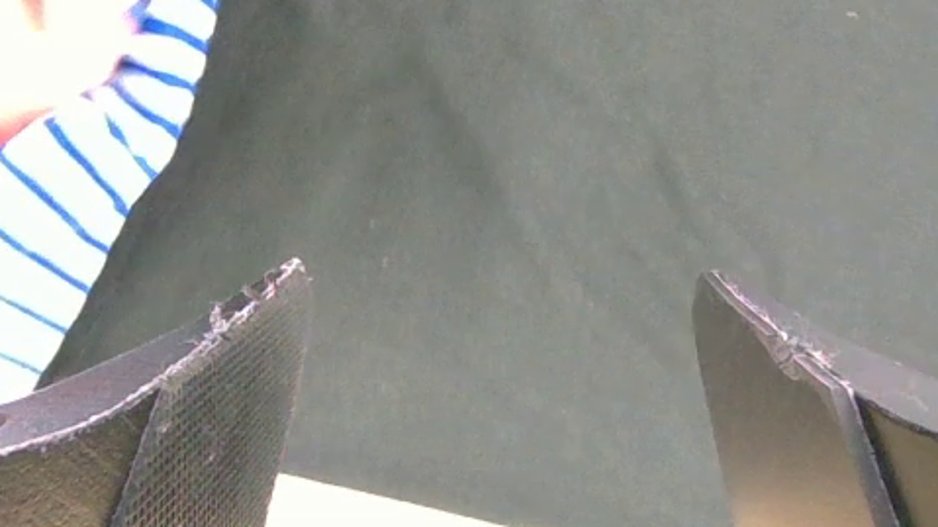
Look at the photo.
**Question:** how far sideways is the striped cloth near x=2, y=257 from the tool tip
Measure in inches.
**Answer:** Maybe 4 in to the left.

